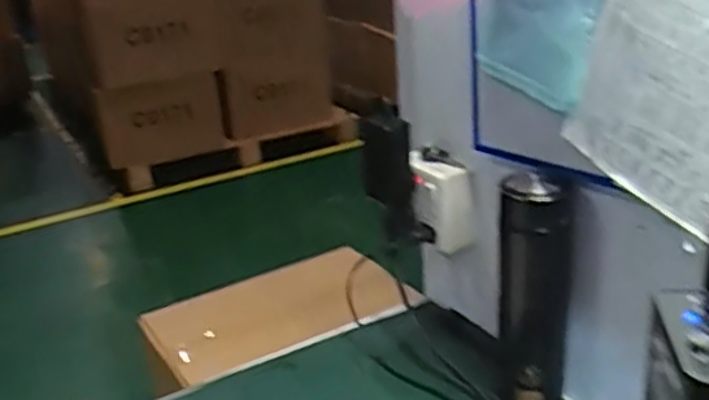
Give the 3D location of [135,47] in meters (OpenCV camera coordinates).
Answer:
(-0.806, -0.562, 2.771)

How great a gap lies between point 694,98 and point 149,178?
2.564m

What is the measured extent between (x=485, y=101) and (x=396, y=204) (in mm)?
160

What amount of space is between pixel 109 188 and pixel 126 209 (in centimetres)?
12.4

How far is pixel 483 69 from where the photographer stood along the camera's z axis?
70.4 centimetres

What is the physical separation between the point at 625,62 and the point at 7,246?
7.487 ft

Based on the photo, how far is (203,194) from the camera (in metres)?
2.810

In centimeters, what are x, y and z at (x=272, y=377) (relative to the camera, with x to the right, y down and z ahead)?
(-8.9, 19.0, 80.8)

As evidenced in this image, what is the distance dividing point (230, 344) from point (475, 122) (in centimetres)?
57.3

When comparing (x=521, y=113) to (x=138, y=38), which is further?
(x=138, y=38)

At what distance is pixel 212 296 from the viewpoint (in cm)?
120.1

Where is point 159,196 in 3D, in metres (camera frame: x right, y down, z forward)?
(-0.725, -0.012, 2.790)

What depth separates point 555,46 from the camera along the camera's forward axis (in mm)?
610

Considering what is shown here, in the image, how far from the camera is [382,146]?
2.486 ft

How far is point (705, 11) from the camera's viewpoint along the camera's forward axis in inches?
18.75

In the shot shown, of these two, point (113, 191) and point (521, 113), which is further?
point (113, 191)

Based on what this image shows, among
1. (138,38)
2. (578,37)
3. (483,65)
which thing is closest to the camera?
(578,37)

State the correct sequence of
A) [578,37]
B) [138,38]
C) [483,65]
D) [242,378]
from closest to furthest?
1. [578,37]
2. [483,65]
3. [242,378]
4. [138,38]

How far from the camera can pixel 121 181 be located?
9.202ft

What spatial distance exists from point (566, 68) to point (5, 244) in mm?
2225

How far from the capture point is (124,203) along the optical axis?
8.962 feet

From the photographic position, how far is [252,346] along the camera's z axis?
44.56 inches

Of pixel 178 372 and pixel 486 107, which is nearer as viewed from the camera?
pixel 486 107
